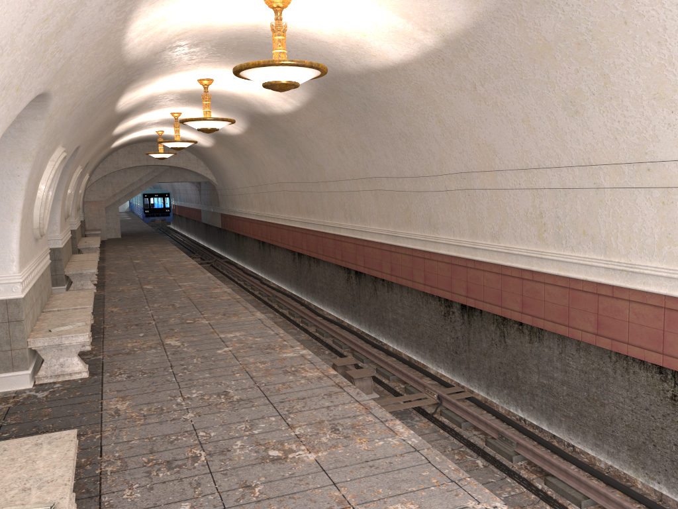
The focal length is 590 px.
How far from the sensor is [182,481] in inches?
163

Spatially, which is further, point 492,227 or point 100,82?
point 492,227

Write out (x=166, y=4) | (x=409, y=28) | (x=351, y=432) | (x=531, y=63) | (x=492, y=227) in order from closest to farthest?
(x=351, y=432) → (x=166, y=4) → (x=531, y=63) → (x=409, y=28) → (x=492, y=227)

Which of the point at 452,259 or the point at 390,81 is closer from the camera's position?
the point at 390,81

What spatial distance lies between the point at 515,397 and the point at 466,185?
288cm

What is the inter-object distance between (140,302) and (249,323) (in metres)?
3.02

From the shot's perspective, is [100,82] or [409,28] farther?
[100,82]

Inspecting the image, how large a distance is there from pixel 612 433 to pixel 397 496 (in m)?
3.42

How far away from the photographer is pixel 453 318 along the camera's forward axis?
895 centimetres

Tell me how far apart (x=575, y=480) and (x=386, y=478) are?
263 centimetres

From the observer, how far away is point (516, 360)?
7605mm

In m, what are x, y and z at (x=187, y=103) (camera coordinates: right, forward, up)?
(-3.49, 13.56, 3.48)

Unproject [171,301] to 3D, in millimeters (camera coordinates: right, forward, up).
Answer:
(-3113, 10890, -866)

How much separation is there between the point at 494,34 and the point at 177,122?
1110cm

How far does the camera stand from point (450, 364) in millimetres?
9118

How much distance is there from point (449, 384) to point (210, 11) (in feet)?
19.6

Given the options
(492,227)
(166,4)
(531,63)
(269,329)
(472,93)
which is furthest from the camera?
(269,329)

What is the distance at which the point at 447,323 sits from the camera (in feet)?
29.9

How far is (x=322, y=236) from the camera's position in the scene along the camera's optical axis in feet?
45.5

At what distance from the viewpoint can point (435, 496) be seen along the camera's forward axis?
12.7ft

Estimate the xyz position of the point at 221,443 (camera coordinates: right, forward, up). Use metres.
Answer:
(-0.95, 4.76, -1.53)

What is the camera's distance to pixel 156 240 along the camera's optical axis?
2432cm

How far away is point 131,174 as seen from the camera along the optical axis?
2464 cm
